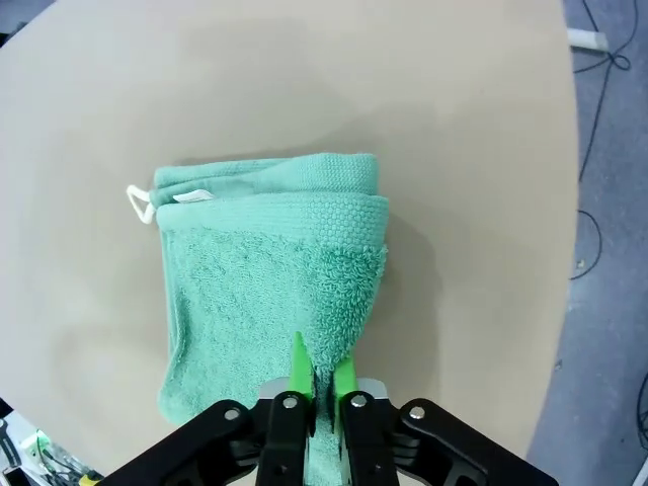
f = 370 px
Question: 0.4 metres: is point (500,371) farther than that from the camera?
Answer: no

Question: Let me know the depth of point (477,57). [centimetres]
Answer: 16.7 centimetres

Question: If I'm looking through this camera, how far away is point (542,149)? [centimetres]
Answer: 16.5 centimetres

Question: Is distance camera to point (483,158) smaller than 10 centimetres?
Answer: no

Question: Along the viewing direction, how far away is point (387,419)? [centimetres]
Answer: 9.5 centimetres

